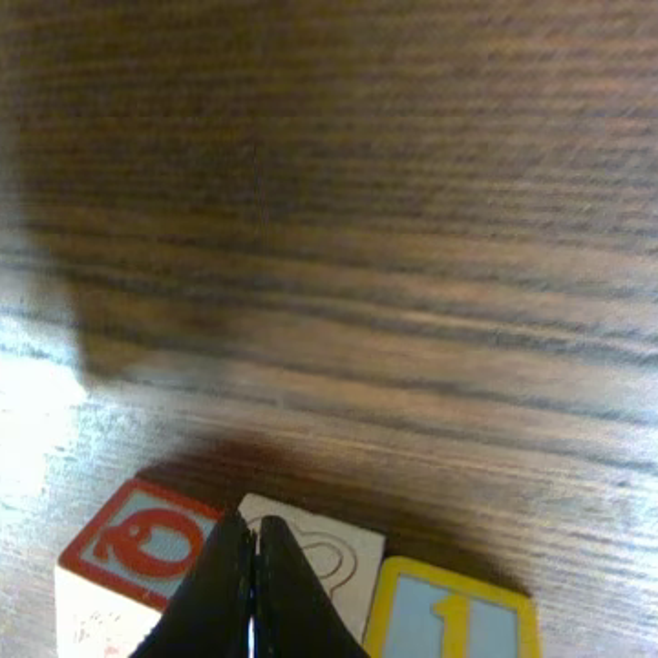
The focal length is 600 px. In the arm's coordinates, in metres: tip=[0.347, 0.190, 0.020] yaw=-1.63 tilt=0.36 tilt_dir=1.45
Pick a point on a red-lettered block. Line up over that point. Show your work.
Red-lettered block: pixel (130, 556)
Going straight down, the gripper lands at: (301, 444)
Offset right in the image: about -0.030 m
Offset up in the image: about -0.022 m
Image right, in the arm's axes = (cos(yaw), sin(yaw)) = (cos(-1.63), sin(-1.63)) = (-0.059, -0.998)
Image up, in the arm's axes = (-sin(yaw), cos(yaw)) = (0.998, -0.059)
Move = offset right * image right + offset up * image up = -0.030 * (-0.059, -0.998) + (-0.022) * (0.998, -0.059) = (-0.020, 0.031) m
Goal = tip + move = (0.347, 0.190) + (-0.020, 0.031) = (0.327, 0.221) m
Length of the move = sqrt((-0.020)^2 + 0.031^2) = 0.037 m
Lined up to begin with (within 0.02 m)? 0.037 >= 0.02, so no
